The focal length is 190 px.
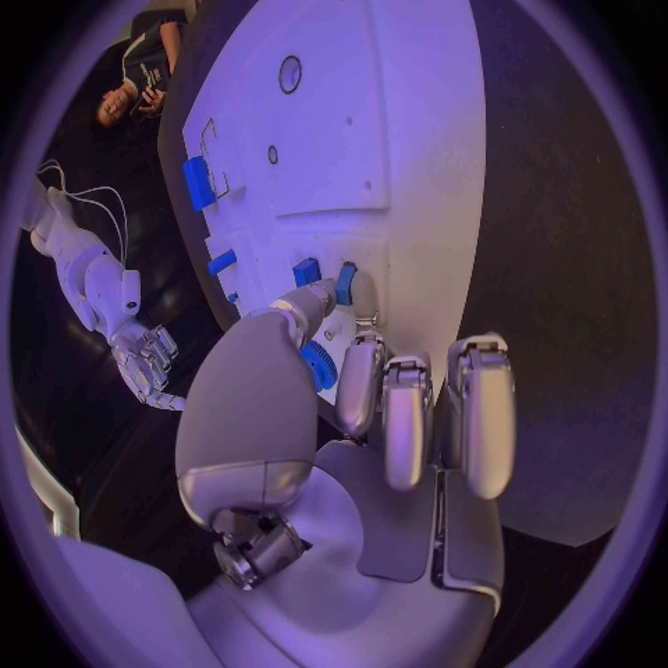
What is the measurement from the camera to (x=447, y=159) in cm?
6.7

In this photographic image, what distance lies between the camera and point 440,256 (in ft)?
0.310

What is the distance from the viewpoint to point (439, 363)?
0.129 meters

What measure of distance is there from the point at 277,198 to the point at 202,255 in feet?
1.283

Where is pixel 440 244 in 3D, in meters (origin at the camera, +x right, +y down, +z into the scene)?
(0.058, -0.040, 0.091)

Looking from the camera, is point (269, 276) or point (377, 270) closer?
point (377, 270)

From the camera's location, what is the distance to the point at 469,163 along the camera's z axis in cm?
6.1

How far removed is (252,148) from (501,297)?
0.211 meters

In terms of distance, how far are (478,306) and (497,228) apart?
0.039 m

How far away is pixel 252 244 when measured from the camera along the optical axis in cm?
20.5

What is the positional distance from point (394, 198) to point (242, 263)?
0.203m

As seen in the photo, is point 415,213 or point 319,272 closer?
point 415,213

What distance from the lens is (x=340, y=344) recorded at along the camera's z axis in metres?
0.191

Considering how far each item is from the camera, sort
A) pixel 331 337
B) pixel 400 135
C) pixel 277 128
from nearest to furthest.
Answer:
pixel 400 135 → pixel 277 128 → pixel 331 337

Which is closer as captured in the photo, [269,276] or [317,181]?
[317,181]

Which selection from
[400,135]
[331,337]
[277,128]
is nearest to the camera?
[400,135]

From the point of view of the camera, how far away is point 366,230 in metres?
0.114

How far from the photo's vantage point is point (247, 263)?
0.220 meters

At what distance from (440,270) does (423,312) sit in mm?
27

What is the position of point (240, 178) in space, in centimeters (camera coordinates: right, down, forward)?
(-9.9, -12.8, 15.4)

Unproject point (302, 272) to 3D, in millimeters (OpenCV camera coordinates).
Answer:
(-25, -37, 136)

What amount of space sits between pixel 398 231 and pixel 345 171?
0.043m

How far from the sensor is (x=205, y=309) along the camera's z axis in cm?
91.6
